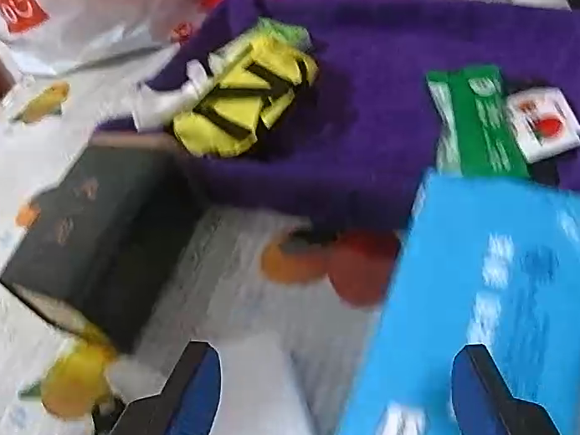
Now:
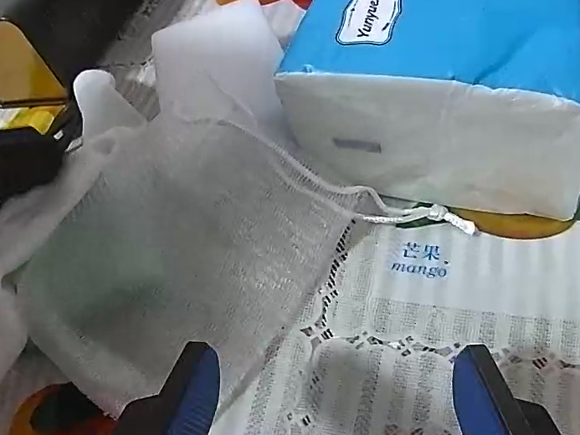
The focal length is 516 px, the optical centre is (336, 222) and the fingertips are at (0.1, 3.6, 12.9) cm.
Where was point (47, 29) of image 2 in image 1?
[100, 305]
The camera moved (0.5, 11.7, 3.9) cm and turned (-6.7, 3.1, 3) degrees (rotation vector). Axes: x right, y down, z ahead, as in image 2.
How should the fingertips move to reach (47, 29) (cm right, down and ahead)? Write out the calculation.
Match in image 1: (100, 305)
Lens distortion: too large to triangulate
Depth ≈ 21.1 cm
Right of the camera ≈ -14.1 cm
Down from the camera ≈ -9.4 cm
Offset = (right, down, depth) - fingertips = (-14.1, -9.4, 21.1) - (0.1, 3.6, 12.9) = (-14.2, -13.0, 8.2) cm
Between the fingers? no
